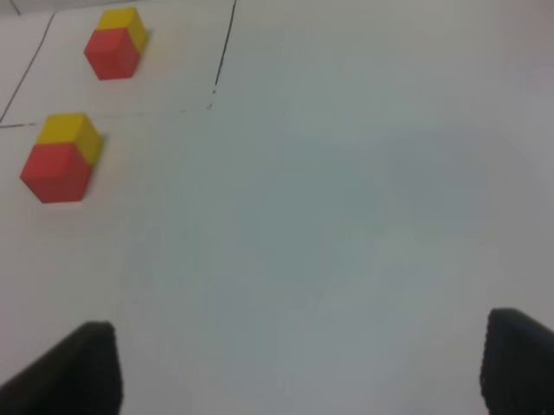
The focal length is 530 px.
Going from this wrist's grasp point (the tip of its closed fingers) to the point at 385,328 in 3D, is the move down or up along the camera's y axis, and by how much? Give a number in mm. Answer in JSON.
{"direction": "down", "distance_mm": 54}

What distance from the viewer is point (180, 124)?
21.20 inches

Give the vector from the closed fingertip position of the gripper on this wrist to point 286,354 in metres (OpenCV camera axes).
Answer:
(0.003, 0.072, 0.248)

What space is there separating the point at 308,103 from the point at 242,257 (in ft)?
0.613

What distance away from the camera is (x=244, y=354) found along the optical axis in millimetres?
373

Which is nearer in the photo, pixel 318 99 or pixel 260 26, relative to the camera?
pixel 318 99

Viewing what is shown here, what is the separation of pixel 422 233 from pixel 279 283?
0.389 ft

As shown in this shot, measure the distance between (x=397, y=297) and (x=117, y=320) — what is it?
21.2 centimetres

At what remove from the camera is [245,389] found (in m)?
0.357

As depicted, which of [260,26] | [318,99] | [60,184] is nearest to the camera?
[60,184]

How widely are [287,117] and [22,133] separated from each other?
0.937ft

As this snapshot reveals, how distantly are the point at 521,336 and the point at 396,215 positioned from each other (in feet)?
1.078

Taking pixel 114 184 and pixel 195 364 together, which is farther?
pixel 114 184

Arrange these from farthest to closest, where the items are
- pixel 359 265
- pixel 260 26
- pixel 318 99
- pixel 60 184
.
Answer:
pixel 260 26 > pixel 318 99 > pixel 60 184 > pixel 359 265

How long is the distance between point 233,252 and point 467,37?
0.338 meters

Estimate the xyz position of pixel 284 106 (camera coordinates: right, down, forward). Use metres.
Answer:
(0.005, -0.102, 0.530)

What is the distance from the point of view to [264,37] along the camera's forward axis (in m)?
0.609

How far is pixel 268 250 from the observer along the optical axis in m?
0.425

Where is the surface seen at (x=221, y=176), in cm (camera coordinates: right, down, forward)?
(-5.3, -2.9, 48.4)

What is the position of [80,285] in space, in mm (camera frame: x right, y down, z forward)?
(-161, 63, 432)

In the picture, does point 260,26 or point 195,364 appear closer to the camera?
point 195,364

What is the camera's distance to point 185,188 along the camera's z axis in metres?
0.481

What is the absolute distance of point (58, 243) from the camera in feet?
1.522

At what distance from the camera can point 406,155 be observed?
46.4 cm

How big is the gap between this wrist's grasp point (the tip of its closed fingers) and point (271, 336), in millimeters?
265

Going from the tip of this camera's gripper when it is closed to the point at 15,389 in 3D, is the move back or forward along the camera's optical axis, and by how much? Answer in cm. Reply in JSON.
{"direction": "back", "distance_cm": 3.2}

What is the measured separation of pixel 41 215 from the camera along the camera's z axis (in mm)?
488
